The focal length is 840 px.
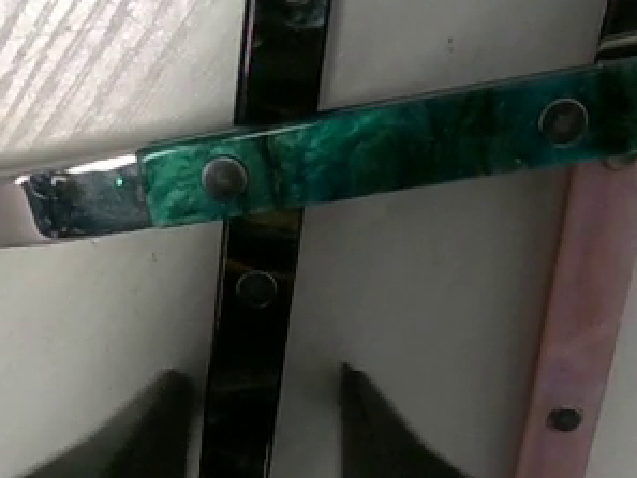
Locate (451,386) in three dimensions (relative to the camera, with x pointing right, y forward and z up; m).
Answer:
(0.023, 0.147, -0.026)

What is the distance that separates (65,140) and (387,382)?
0.222 ft

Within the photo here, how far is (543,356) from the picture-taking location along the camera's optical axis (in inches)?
5.42

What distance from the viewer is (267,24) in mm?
121

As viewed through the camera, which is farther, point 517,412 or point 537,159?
point 517,412

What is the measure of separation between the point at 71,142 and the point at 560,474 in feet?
0.326

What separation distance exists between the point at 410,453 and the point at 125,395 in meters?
0.064

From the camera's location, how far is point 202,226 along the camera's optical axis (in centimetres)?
13.7

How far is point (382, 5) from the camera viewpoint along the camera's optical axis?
0.415ft

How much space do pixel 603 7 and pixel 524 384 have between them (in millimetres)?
63

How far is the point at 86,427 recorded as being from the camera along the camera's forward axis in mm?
150

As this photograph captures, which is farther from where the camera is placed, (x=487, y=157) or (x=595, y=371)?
(x=595, y=371)

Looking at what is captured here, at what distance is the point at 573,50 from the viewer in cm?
12.9

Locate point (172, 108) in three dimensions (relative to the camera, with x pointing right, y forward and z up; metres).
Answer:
(-0.023, 0.131, 0.020)

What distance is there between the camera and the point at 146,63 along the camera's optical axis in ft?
0.423

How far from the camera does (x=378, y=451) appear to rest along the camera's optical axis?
0.338ft

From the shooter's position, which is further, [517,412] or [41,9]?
[517,412]

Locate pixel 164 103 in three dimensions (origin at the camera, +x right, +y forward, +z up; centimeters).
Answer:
(-2.4, 13.1, 2.1)

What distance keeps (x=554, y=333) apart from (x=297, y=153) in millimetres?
53

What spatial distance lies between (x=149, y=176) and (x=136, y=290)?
26 mm

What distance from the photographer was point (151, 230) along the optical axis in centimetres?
12.6
